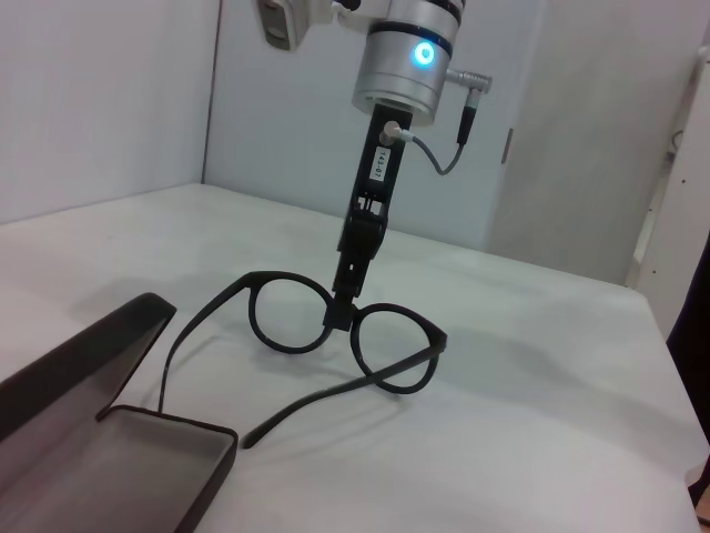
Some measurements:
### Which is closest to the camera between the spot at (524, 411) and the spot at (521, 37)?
The spot at (524, 411)

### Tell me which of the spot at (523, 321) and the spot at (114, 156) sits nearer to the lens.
The spot at (523, 321)

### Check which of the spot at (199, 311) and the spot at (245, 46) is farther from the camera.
The spot at (245, 46)

